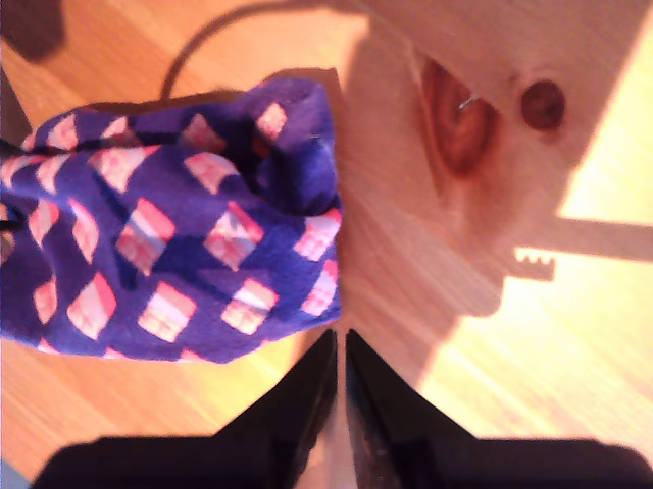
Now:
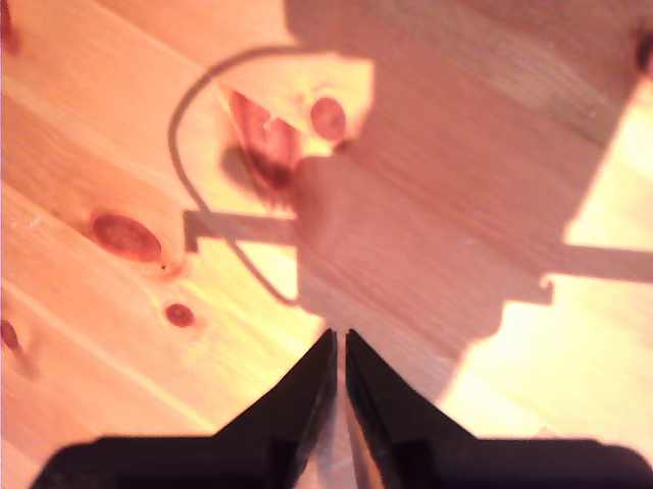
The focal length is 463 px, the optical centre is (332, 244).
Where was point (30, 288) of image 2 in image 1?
hidden
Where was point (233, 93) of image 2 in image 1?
[429, 62]
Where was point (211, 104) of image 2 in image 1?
[400, 72]
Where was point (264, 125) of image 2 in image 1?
[460, 105]
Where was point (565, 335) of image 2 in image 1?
out of view
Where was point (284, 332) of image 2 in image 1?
[433, 332]
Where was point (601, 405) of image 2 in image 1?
out of view
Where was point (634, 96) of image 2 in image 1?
out of view
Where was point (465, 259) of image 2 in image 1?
out of view
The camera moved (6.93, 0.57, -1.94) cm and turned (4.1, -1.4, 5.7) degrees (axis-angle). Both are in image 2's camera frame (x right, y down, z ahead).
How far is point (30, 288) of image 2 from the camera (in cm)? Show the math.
Match in image 1: hidden, so can't triangulate
Estimated depth ≈ 22.5 cm
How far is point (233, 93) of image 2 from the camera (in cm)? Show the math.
Match in image 1: (429, 62)
Lens distortion: small
Corrected for the turn = (429, 62) rotated by (-4.1, 1.4, -5.7) degrees = (422, 89)
Parallax in x = 422 - 233 = 189 px
Pixels from centre = 422 - 332 = 90 px
Depth = (focal length · move right - pixels from centre · move ahead) / parallax = (463 · 6.93 - 90 · (-1.94)) / 189 = (3208.59 - (-174.6)) / 189 = 3383.19 / 189 = 17.9 cm
